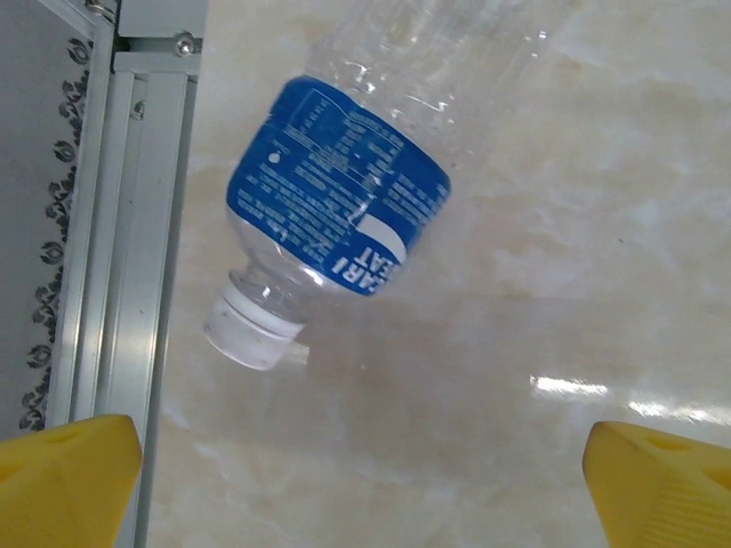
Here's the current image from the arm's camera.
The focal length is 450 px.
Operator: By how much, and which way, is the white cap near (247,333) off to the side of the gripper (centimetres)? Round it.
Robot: 4 centimetres left or so.
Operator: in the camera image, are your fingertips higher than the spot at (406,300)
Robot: No.
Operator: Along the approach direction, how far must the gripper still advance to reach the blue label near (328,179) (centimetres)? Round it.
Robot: 6 centimetres more.
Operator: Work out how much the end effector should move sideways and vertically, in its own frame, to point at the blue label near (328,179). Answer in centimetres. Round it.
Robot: Go 1 centimetre left and 4 centimetres up.
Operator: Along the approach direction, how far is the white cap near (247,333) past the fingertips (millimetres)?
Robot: 54 millimetres in the pointing direction.
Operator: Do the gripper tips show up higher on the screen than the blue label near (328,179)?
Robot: No.
